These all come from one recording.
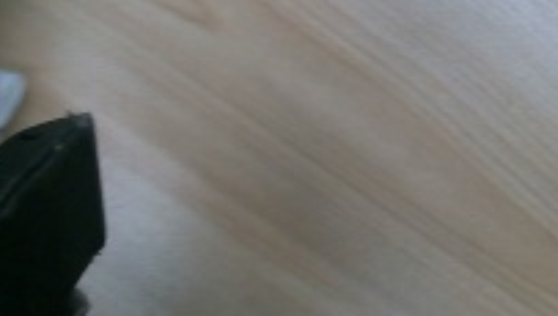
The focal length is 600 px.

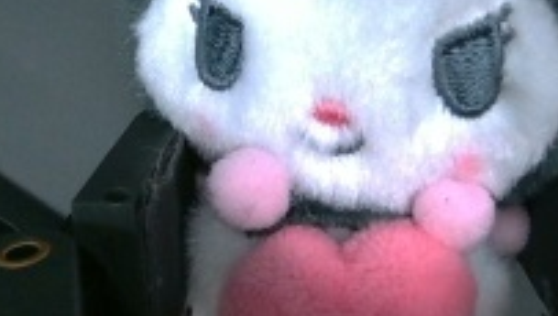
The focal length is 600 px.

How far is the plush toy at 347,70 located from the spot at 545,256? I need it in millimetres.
Approx. 43 millimetres
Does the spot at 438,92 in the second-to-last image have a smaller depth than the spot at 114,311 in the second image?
No
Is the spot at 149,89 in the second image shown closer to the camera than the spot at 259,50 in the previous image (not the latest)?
Yes
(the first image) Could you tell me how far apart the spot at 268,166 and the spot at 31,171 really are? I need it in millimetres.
Approx. 84 millimetres
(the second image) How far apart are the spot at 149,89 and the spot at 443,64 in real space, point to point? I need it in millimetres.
Approx. 35 millimetres
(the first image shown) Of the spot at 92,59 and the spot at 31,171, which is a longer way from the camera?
The spot at 92,59
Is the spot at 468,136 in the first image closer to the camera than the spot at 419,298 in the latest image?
No
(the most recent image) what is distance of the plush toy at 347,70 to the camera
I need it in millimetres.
Approx. 64 millimetres
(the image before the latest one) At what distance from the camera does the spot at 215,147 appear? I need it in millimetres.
Approx. 155 millimetres
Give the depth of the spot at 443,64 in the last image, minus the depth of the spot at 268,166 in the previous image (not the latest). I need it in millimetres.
-94 millimetres
